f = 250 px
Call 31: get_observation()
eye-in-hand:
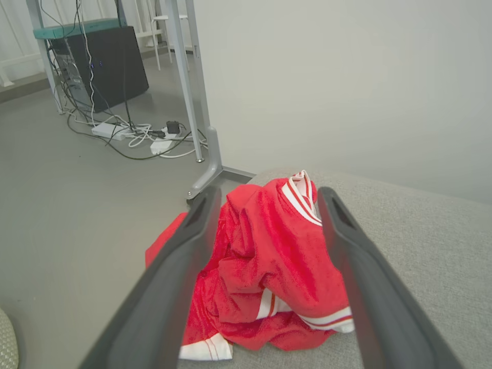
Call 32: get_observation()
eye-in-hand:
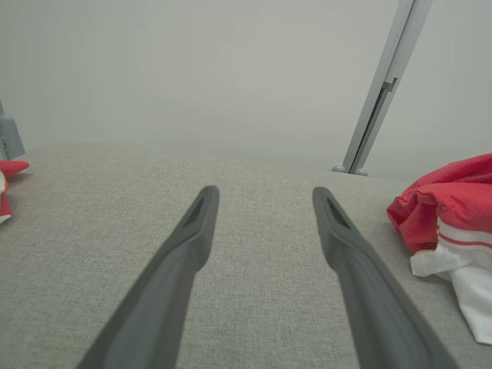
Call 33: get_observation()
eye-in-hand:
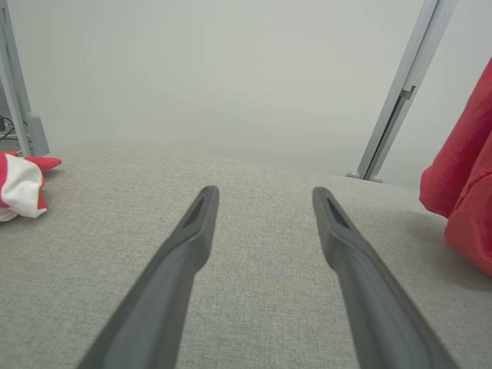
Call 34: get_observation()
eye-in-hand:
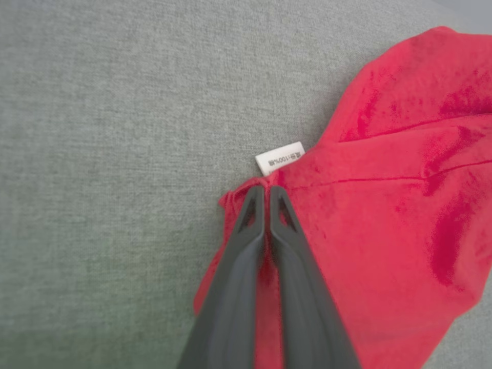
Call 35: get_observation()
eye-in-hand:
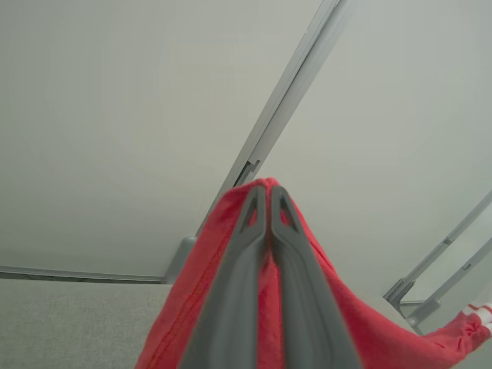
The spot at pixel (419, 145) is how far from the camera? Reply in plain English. I'd say 0.702 m.
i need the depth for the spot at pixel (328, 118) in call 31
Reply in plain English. Its depth is about 0.700 m.
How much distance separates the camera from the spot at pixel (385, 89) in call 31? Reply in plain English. That's 0.583 m.
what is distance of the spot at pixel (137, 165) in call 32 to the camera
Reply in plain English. Roughly 0.370 m from the viewpoint.
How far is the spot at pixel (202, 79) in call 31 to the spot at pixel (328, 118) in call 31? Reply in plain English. They're about 0.427 m apart.
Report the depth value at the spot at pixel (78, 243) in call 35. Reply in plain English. 0.593 m or so.
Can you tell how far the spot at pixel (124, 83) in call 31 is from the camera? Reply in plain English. Around 1.570 m.
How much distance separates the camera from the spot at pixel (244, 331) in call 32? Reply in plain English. About 0.180 m from the camera.
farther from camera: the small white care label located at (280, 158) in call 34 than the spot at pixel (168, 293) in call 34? Yes
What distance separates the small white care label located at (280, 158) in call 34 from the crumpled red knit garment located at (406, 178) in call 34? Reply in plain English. About 0.070 m.
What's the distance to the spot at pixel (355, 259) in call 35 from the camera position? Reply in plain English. It's 0.924 m away.
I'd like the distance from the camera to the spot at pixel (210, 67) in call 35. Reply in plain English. I'd estimate 0.463 m.
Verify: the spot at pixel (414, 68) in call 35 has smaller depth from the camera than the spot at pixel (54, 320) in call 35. No
